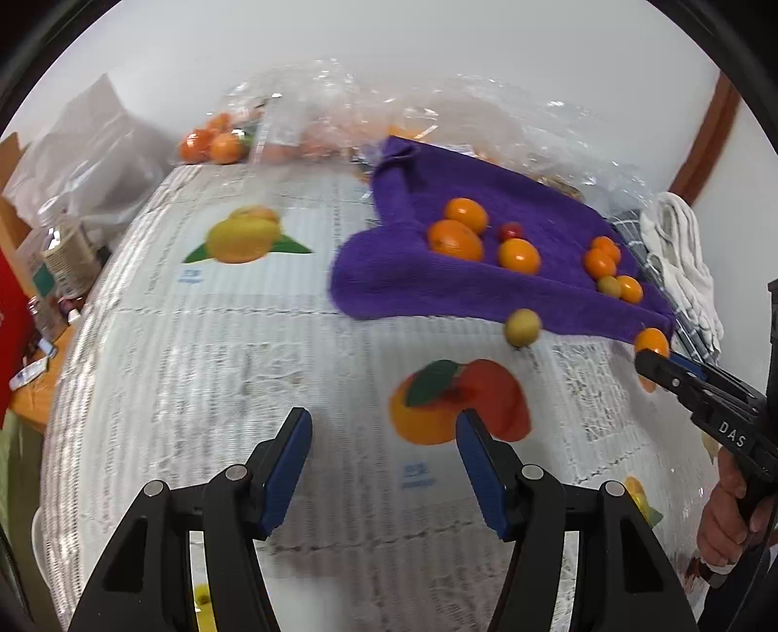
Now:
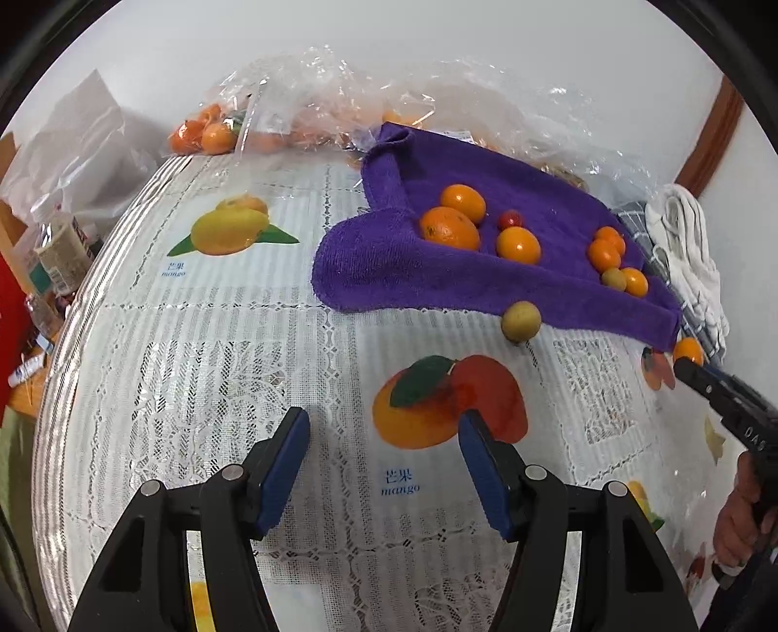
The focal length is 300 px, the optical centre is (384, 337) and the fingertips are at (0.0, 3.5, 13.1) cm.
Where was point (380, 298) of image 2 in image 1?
[392, 306]
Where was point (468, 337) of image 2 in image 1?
[474, 343]
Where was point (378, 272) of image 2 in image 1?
[390, 282]
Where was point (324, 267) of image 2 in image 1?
[339, 277]
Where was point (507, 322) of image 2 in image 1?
[509, 328]
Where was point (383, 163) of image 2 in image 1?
[391, 176]
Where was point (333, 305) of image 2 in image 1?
[348, 312]
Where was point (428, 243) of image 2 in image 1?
[435, 255]
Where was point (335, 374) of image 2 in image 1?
[352, 376]
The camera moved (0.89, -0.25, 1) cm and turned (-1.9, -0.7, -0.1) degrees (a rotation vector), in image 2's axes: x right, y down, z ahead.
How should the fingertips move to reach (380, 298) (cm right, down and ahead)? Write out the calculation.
In image 1: (392, 306)
Lens distortion: small
With the camera's turn undone = (392, 306) rotated by (1.9, 0.7, 0.1) degrees = (396, 296)
Parallax in x = 396 - 380 = 16 px
Pixels from centre = 396 - 384 = 12 px
Depth = (focal length × move right - pixels from centre × move ahead) / parallax = (300 × 0.89 - 12 × 1) / 16 = (267 - 12) / 16 = 255 / 16 = 15.9 cm
Right of the camera = (x - centre x) × depth / focal length = (380 - 384) × 15.9 / 300 = -0.2 cm
Down from the camera = (y - centre y) × depth / focal length = (298 - 337) × 15.9 / 300 = -2.1 cm
From the fingertips = (right, down, depth) - fingertips = (-0.2, -2.1, 15.9) - (0.0, 3.5, 13.1) = (-0.2, -5.6, 2.8) cm
Between the fingers? no
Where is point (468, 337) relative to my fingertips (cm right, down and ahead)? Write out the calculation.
In image 1: (474, 343)
Lens distortion: small
With the camera's turn undone = (474, 343) rotated by (1.9, 0.7, 0.1) degrees = (478, 333)
Parallax in x = 478 - 468 = 10 px
Pixels from centre = 478 - 384 = 94 px
Depth = (focal length × move right - pixels from centre × move ahead) / parallax = (300 × 0.89 - 94 × 1) / 10 = (267 - 94) / 10 = 173 / 10 = 17.3 cm
Right of the camera ≈ 5.0 cm
Down from the camera ≈ 0.0 cm
From the fingertips = (right, down, depth) - fingertips = (5.0, 0.0, 17.3) - (0.0, 3.5, 13.1) = (5.0, -3.5, 4.2) cm
Between the fingers? no
